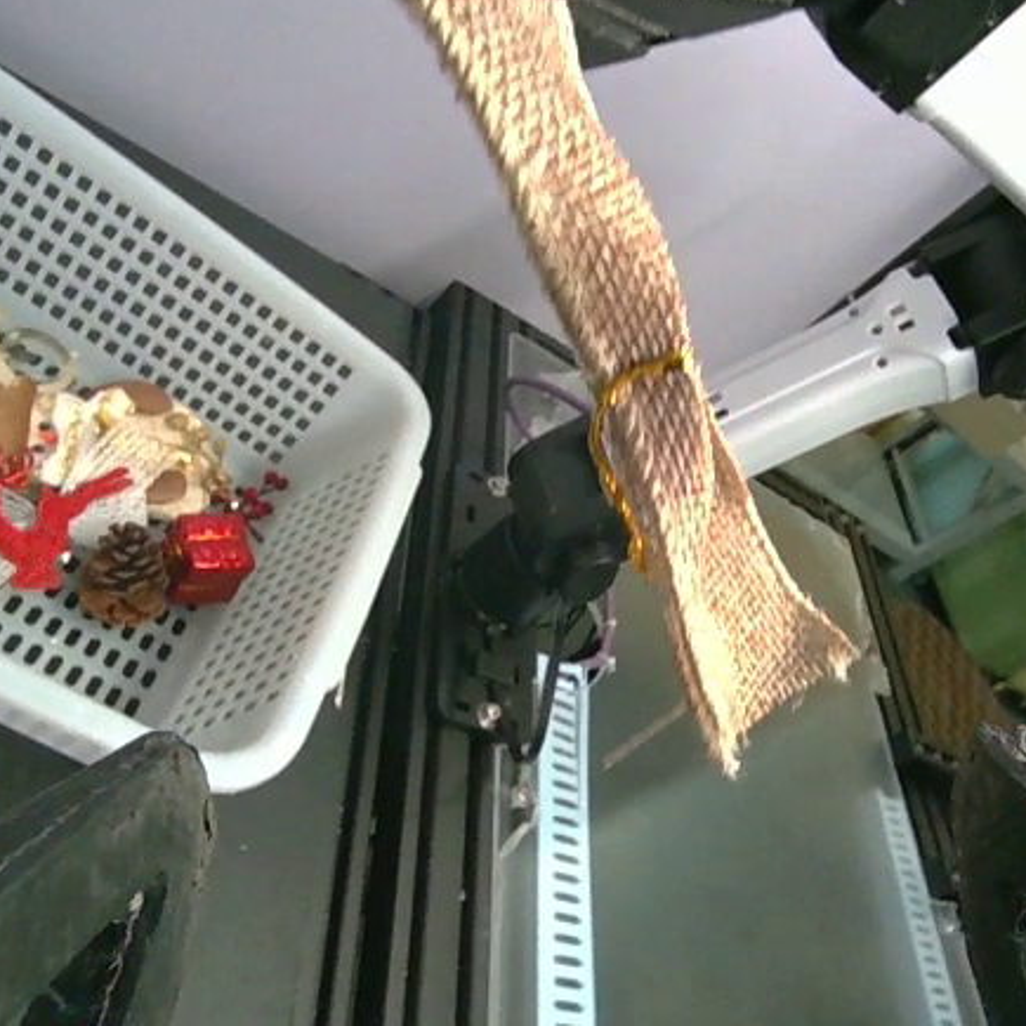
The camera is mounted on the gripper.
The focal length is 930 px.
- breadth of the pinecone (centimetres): 3.7
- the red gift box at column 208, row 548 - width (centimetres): 3.9
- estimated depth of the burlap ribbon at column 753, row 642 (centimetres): 11.9
